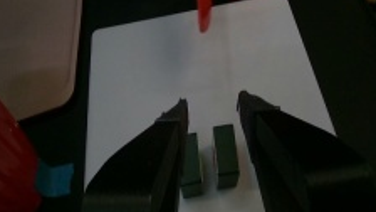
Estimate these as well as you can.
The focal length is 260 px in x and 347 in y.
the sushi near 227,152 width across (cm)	2
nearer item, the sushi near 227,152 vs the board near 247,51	sushi
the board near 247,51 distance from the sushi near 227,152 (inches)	5
